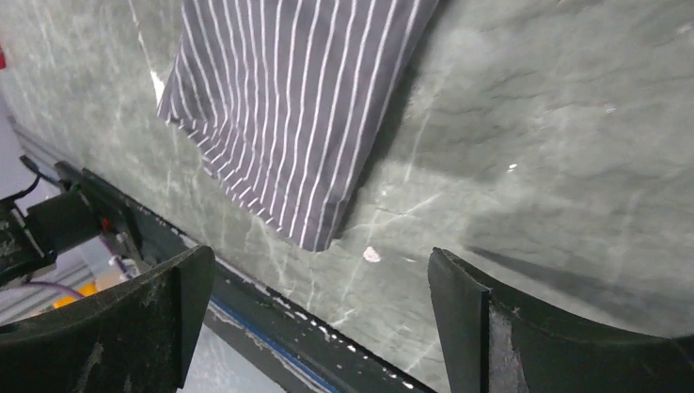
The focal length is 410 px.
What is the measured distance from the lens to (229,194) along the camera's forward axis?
0.247 meters

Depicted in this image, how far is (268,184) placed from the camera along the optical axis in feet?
0.713

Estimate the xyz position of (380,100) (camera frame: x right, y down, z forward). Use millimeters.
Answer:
(12, -34, 147)

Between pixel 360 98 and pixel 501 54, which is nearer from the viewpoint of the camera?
pixel 501 54

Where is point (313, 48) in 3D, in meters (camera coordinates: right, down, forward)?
(-0.013, -0.057, 0.159)

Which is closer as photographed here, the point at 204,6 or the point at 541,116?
the point at 541,116

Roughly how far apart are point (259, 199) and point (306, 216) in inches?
1.53

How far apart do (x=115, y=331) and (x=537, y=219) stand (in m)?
0.122

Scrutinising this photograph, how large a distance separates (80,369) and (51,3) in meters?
0.356

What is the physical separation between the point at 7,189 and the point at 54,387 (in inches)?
30.65

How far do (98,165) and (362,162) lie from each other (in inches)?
14.87

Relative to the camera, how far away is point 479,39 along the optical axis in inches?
4.70

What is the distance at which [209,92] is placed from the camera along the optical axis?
0.694 ft

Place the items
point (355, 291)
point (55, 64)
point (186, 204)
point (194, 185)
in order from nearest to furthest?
point (355, 291) < point (194, 185) < point (186, 204) < point (55, 64)

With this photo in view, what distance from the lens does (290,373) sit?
12.61 inches

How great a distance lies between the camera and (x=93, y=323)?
0.256ft

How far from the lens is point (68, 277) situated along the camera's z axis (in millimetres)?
754

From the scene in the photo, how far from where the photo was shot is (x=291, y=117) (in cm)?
18.2

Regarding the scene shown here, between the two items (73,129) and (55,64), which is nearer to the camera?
(55,64)

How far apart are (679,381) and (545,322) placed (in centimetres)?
3.1

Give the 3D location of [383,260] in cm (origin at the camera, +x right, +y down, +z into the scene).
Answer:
(1.7, 3.0, 19.1)

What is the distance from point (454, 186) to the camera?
0.483 feet

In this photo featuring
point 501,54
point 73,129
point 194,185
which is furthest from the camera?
point 73,129
